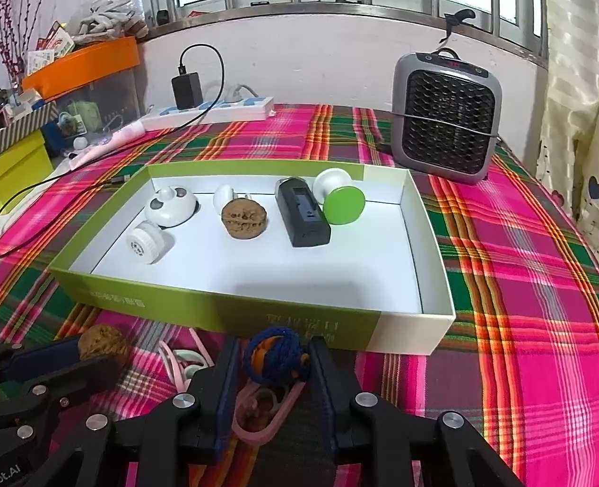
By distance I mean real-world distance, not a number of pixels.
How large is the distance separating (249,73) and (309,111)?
0.19m

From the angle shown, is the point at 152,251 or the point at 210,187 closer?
the point at 152,251

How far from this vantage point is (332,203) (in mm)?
206

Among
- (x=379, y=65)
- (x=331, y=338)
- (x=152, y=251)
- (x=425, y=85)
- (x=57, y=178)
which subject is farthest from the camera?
(x=379, y=65)

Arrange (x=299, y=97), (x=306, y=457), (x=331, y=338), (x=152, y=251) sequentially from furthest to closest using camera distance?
(x=299, y=97)
(x=152, y=251)
(x=331, y=338)
(x=306, y=457)

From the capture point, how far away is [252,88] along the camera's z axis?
1.853ft

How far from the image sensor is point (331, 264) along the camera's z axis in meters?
0.19

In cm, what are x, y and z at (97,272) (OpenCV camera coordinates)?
(-15.5, 1.9, 18.5)

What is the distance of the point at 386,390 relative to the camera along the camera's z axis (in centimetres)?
12.6

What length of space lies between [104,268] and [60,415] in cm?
11.9

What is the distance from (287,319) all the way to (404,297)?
8.1cm

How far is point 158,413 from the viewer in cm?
6.5

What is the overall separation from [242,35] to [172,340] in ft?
1.98

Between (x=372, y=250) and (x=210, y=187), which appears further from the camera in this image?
(x=210, y=187)

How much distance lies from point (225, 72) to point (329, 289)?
0.58m

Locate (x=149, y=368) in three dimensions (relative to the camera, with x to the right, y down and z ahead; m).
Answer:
(-0.081, 0.067, 0.133)

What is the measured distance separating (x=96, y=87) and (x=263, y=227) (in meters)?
0.54

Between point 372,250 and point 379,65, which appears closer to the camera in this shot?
point 372,250

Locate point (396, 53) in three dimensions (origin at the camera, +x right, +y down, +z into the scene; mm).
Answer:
(201, -381, 469)

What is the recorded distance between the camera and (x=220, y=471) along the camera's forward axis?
95mm

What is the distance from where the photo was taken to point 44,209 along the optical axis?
11.00 inches

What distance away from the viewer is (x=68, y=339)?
118 millimetres

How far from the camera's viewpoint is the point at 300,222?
0.19 m
